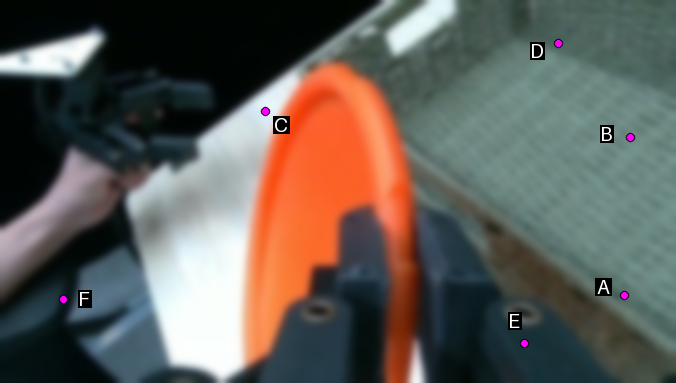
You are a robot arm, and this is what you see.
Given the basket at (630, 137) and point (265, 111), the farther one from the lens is point (265, 111).
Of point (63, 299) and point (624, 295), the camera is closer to point (624, 295).
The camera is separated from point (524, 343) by 5.9 cm.
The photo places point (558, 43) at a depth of 43.6 cm.
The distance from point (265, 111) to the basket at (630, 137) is 42.5 cm.
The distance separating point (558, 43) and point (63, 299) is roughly 58.0 cm.
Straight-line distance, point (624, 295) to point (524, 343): 26.9 cm.
